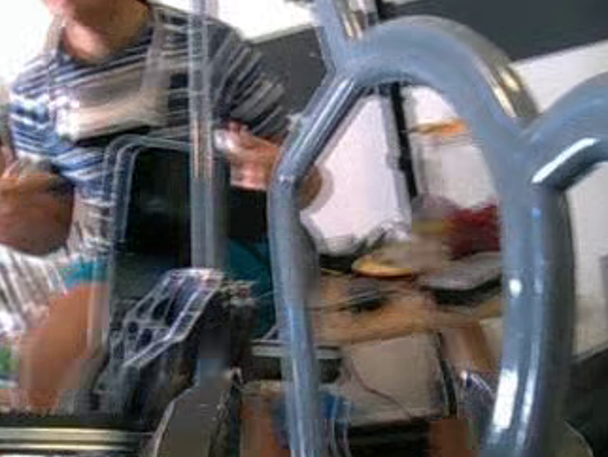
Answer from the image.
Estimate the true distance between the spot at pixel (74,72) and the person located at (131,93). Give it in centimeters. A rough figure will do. ~10 centimeters
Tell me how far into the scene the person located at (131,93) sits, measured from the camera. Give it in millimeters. The depth is 1115 millimeters.
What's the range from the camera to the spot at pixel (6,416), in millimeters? 181 millimeters from the camera.
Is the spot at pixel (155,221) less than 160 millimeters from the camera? No
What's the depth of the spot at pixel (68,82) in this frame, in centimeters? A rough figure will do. I'd estimate 114 centimeters.
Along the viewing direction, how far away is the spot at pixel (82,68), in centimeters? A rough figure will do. Estimated at 114 centimeters.
